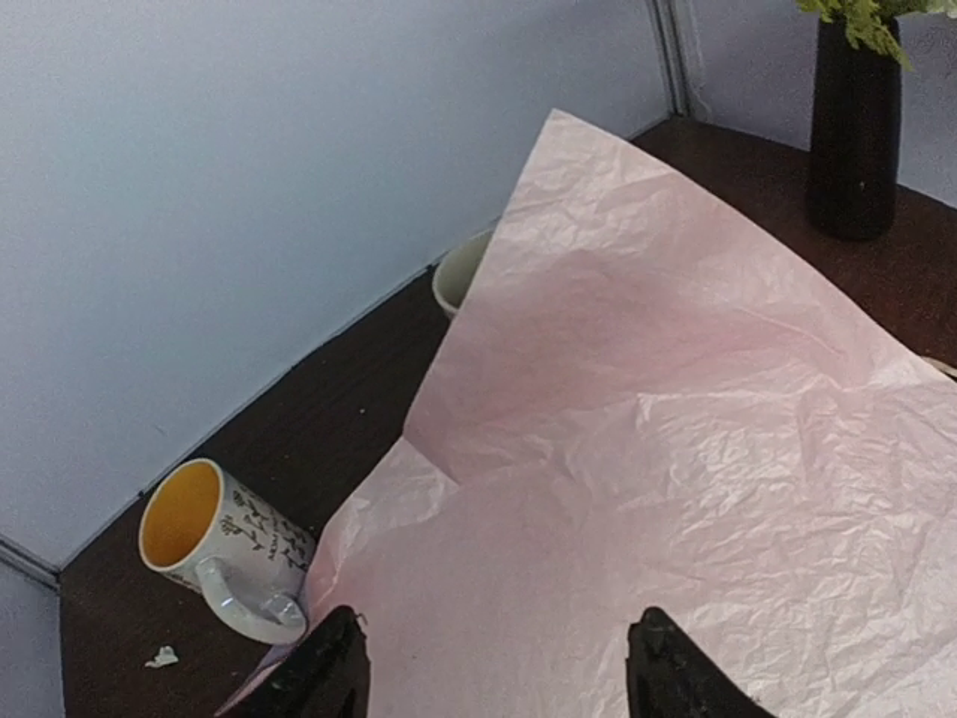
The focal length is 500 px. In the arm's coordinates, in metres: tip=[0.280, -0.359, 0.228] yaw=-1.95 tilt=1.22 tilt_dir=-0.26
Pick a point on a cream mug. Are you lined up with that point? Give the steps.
Cream mug: pixel (211, 537)
Spot straight below the gripper: (607, 717)
Error right in the image ≈ -0.214 m
Error up in the image ≈ 0.086 m
Image right, in the arm's axes = (cos(yaw), sin(yaw)) = (cos(-1.95), sin(-1.95)) = (-0.370, -0.929)
Image up, in the arm's axes = (-sin(yaw), cos(yaw)) = (0.929, -0.370)
Move = error right × image right + error up × image up = -0.214 × (-0.370, -0.929) + 0.086 × (0.929, -0.370) = (0.159, 0.167) m
Target = tip + move = (0.280, -0.359) + (0.159, 0.167) = (0.439, -0.192) m
Distance to move = √(0.159² + 0.167²) = 0.231 m
Lined up (within 0.02 m)? 0.231 ≥ 0.02, so no
